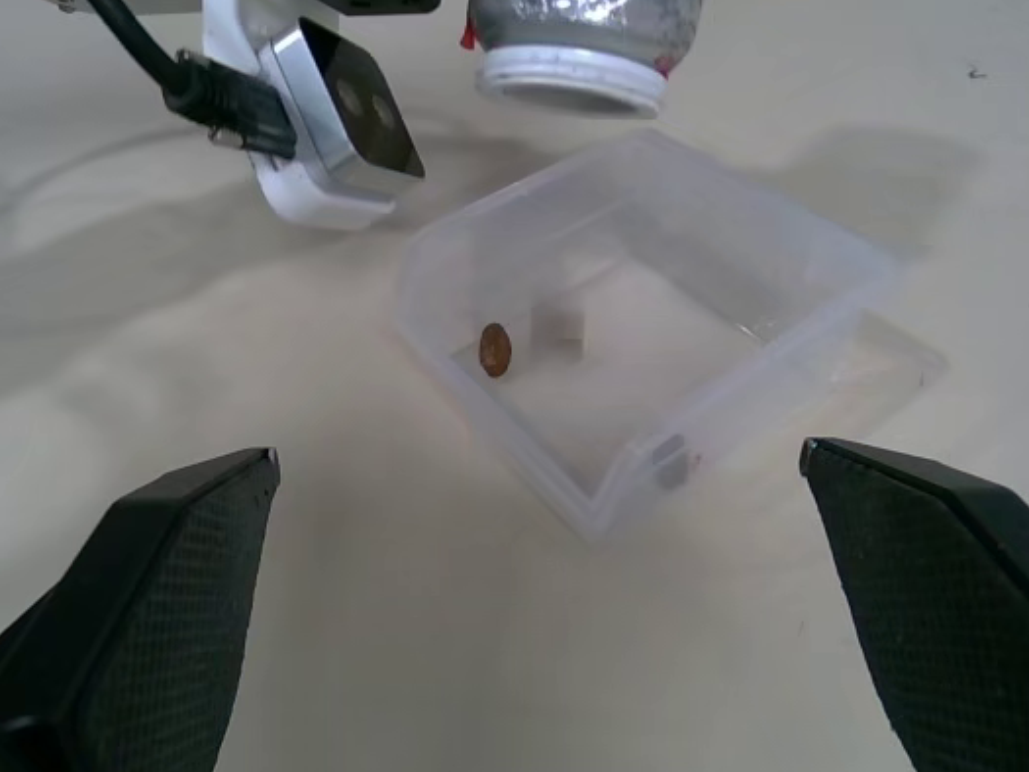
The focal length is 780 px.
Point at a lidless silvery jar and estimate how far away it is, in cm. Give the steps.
Pixel: (585, 18)
Endpoints: (473, 24), (696, 24)
Size in the image = 696 - 473 = 223 px
Actual size ≈ 4.7 cm
Distance from the camera = focal length · actual size / size in the image = 780 · 4.7 / 223 = 16.4 cm
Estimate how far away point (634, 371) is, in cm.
24.1
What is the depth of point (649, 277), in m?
0.269
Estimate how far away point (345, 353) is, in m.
0.258
